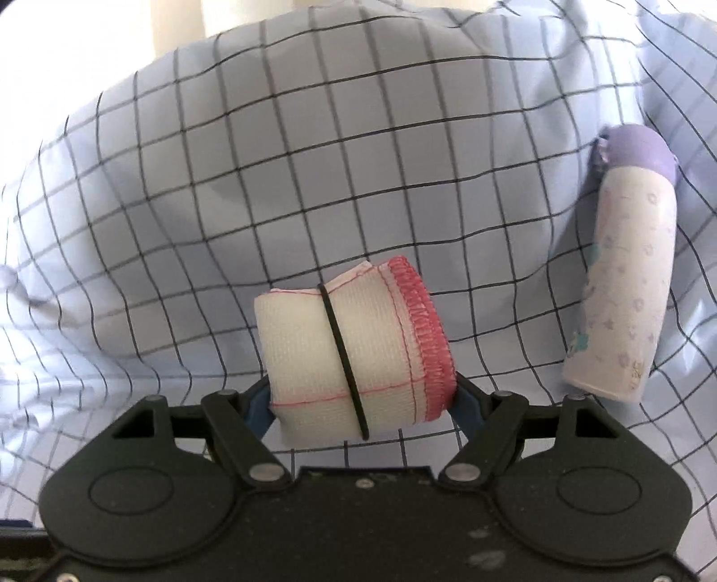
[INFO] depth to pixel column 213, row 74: 0.168 metres.
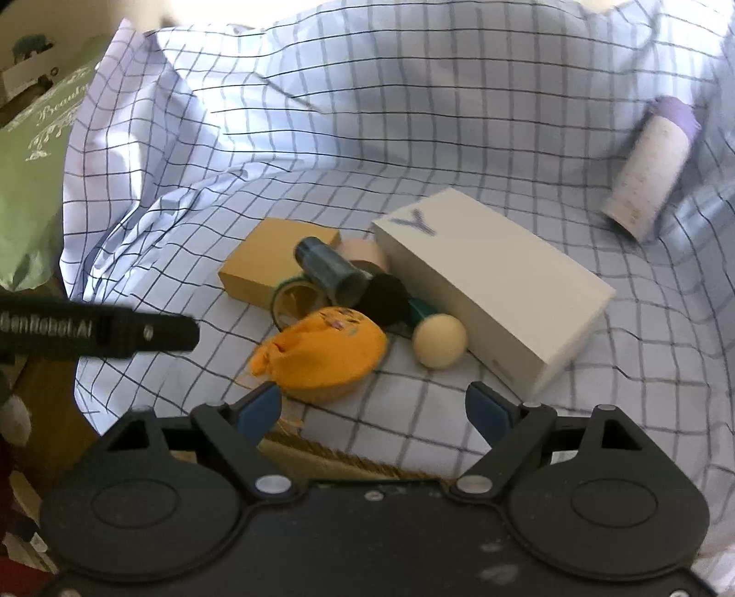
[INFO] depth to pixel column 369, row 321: 0.217 metres.
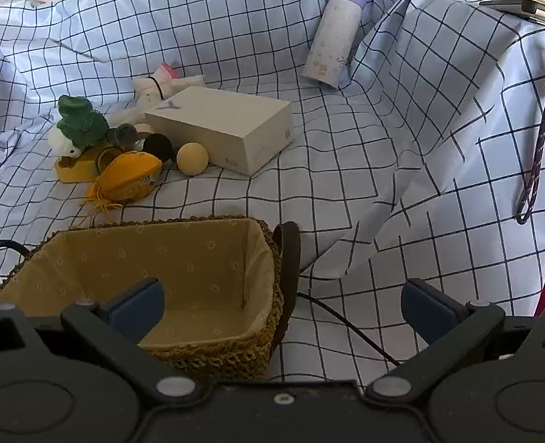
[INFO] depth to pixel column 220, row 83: 0.622 metres.
